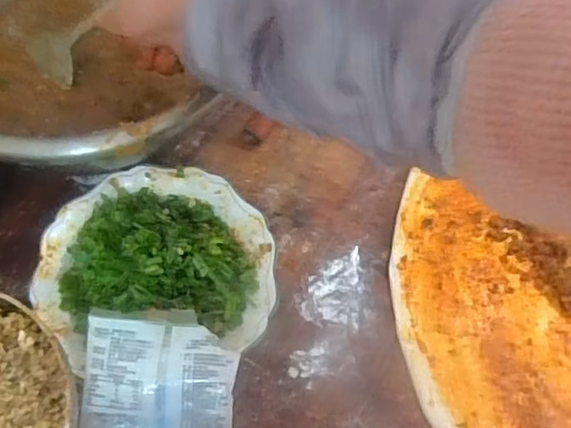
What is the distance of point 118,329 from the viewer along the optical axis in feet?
1.238

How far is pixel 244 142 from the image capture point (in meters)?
0.544

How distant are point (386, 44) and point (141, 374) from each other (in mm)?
271

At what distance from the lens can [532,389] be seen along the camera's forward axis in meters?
0.458

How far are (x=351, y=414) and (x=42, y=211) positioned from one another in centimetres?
33.1

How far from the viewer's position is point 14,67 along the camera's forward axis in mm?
496

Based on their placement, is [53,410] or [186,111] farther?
[186,111]

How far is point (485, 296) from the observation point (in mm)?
488

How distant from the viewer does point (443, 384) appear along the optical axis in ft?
1.483

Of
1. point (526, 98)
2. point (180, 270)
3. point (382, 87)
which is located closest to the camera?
point (526, 98)

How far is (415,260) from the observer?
1.646ft

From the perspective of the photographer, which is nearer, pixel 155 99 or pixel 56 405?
pixel 56 405

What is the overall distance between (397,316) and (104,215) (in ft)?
0.865

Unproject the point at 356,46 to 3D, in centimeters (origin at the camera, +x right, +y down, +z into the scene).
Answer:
(3.6, -8.6, 27.0)

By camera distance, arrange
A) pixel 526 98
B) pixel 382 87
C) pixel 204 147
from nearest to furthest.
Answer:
pixel 526 98
pixel 382 87
pixel 204 147

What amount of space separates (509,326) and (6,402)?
0.395 metres

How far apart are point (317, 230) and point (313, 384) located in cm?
13.7

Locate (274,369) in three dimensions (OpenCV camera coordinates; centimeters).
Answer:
(-1.0, 12.7, 44.8)

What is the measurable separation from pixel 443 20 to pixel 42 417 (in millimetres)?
331

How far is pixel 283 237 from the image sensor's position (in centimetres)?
50.4

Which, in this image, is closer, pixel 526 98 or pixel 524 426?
pixel 526 98

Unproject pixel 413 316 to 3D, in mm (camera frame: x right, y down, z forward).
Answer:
(108, 86, 475)

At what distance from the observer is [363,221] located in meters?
0.520
